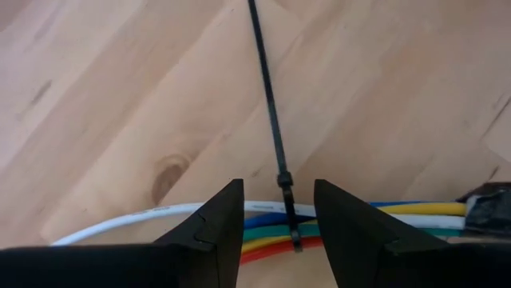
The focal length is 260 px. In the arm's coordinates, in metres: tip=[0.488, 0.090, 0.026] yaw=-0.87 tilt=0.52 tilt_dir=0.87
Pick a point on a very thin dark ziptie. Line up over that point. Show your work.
Very thin dark ziptie: pixel (284, 178)
Spot straight below the gripper: (281, 191)
Error right in the picture: about 0.002 m
Error up in the picture: about 0.005 m
Picture right, in the arm's axes = (cos(yaw), sin(yaw)) = (cos(-0.87), sin(-0.87)) = (0.645, -0.764)
Picture up, in the arm's axes = (-sin(yaw), cos(yaw)) = (0.764, 0.645)
Move = error right * picture right + error up * picture up = 0.002 * (0.645, -0.764) + 0.005 * (0.764, 0.645) = (0.005, 0.002) m
Goal = tip + move = (0.488, 0.090) + (0.005, 0.002) = (0.493, 0.092) m
Length of the move = sqrt(0.005^2 + 0.002^2) = 0.005 m
Lined up to begin with (within 0.02 m)? 0.005 < 0.02, so yes
